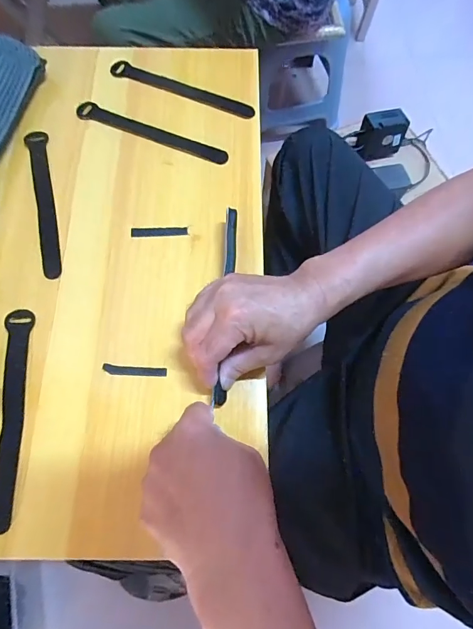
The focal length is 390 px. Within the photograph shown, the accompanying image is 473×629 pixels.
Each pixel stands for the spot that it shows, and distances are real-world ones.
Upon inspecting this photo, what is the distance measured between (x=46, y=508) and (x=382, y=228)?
38.4cm

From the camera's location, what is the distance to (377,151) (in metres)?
0.77

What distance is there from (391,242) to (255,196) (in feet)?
0.58

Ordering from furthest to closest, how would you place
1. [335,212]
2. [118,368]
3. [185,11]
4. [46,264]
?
[185,11]
[335,212]
[46,264]
[118,368]

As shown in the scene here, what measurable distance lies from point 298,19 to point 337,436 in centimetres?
73.5

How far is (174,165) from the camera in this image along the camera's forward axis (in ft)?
1.50

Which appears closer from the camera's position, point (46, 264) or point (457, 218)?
point (457, 218)

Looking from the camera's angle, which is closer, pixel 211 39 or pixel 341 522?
pixel 341 522

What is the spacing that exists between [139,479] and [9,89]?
449 millimetres

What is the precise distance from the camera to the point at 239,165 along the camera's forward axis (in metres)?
0.46

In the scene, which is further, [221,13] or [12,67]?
[221,13]

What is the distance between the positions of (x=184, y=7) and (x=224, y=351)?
67.6cm

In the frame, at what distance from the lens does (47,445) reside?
352 mm

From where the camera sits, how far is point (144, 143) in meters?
0.47

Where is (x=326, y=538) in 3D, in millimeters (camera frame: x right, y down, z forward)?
(86, 215, 369)

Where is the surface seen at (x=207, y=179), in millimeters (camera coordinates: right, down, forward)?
(-34, -158, 452)

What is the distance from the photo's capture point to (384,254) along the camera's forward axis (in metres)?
0.33

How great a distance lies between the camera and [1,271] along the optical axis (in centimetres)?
40.2

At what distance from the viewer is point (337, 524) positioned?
37.2 cm

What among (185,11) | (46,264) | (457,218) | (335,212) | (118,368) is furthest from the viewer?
(185,11)

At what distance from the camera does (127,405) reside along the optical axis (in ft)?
1.18

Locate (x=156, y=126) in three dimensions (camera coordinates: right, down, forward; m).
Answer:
(-0.098, -0.231, 0.475)

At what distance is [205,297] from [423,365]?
0.617 ft
